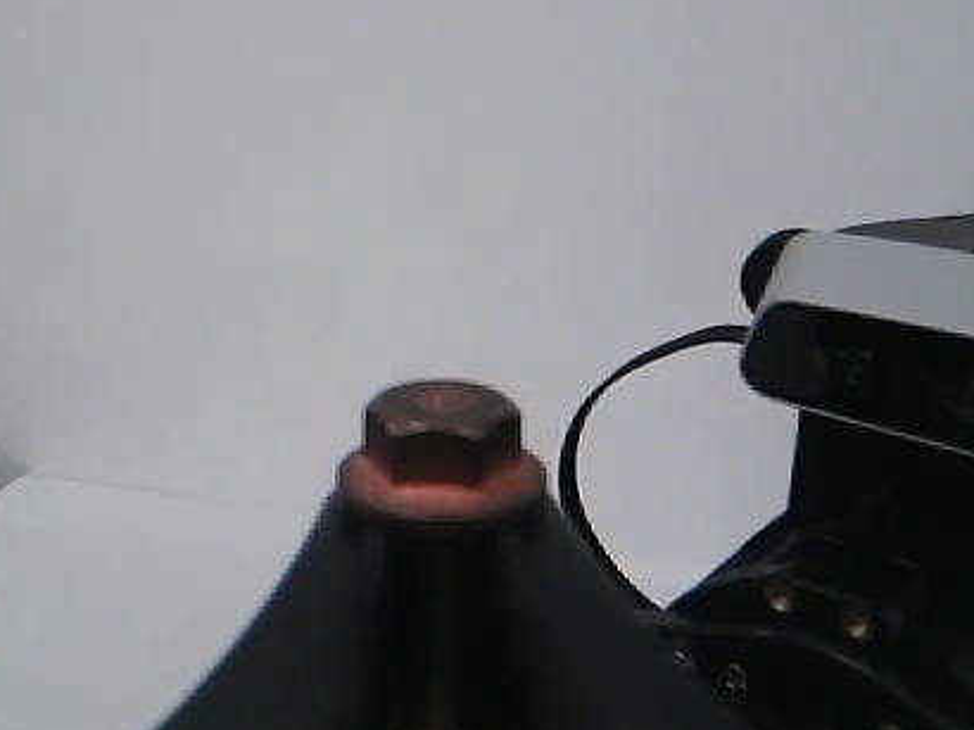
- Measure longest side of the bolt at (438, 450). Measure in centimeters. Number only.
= 1.5
